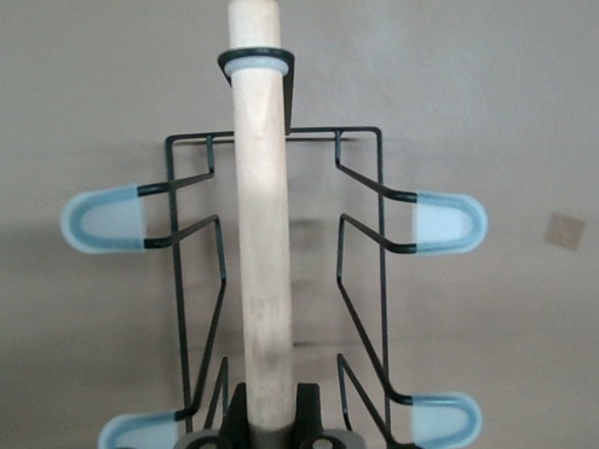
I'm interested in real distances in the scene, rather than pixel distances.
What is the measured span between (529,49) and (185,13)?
0.777 ft

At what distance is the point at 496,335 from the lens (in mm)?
356

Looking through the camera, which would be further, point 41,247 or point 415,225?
point 41,247

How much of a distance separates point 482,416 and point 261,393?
0.304 m

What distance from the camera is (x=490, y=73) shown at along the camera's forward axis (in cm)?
32.8

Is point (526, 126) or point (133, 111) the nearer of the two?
point (133, 111)

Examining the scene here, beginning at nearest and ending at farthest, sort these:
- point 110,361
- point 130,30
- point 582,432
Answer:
point 130,30
point 110,361
point 582,432

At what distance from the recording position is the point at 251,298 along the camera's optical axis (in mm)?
130

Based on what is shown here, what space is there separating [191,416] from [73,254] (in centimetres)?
13.6

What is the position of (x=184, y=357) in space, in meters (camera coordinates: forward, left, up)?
(0.324, 0.079, -0.092)

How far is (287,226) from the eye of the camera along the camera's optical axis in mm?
131

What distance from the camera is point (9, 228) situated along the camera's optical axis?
0.999 ft

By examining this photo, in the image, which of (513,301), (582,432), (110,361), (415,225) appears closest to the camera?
(415,225)

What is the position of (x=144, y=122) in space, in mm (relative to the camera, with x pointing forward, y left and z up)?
(306, 100, 66)

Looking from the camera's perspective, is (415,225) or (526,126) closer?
(415,225)

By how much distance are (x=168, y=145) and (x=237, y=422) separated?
8.29 inches

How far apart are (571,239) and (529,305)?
0.060m

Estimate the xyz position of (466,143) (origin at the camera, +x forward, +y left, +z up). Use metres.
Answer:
(0.333, -0.119, 0.058)

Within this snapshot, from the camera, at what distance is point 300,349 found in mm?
338

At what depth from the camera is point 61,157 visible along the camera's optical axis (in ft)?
0.993

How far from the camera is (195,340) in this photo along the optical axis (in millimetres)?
329

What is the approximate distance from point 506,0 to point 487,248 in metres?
0.175

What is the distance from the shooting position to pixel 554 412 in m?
0.371
